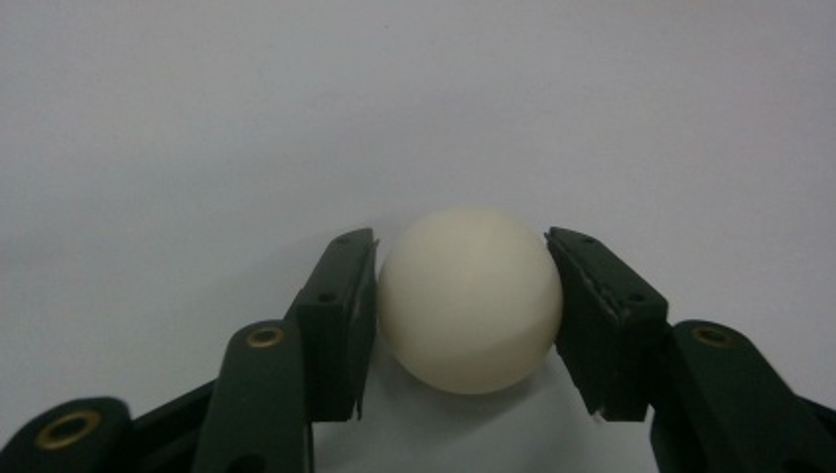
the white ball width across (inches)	1.4
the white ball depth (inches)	3.0
